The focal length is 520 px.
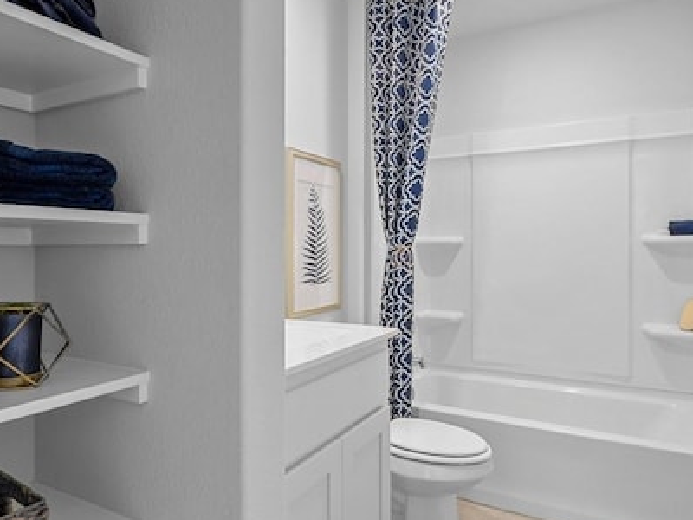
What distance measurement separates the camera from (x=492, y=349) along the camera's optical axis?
3.26 meters

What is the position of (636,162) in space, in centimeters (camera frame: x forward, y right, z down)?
(291, 158, -54)

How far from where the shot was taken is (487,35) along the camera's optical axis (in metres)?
3.24

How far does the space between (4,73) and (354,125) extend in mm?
2168

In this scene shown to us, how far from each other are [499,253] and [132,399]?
2.64 m

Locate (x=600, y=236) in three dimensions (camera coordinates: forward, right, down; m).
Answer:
(3.00, 1.43, -0.14)

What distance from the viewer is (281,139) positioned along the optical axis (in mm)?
1001

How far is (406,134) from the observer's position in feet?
9.15

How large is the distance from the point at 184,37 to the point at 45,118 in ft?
1.39

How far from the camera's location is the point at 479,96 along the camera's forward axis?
129 inches

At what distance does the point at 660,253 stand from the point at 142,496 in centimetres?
284

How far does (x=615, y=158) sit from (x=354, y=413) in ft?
7.37

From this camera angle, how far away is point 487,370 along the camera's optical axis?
3.28 meters

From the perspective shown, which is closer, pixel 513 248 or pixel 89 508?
pixel 89 508

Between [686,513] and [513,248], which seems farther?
[513,248]

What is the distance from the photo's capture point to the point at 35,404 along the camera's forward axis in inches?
30.3

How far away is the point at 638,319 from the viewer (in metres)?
2.94

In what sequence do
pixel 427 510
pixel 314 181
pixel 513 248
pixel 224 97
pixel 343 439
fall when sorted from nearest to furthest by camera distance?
pixel 224 97 < pixel 343 439 < pixel 427 510 < pixel 314 181 < pixel 513 248

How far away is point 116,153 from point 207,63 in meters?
0.28

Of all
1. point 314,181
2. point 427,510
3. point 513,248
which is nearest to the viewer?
point 427,510

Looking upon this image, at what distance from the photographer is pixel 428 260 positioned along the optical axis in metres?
3.42

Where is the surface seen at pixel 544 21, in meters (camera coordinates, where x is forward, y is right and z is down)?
(3.09, 1.17, -1.41)

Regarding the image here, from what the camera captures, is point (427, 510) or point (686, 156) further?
point (686, 156)
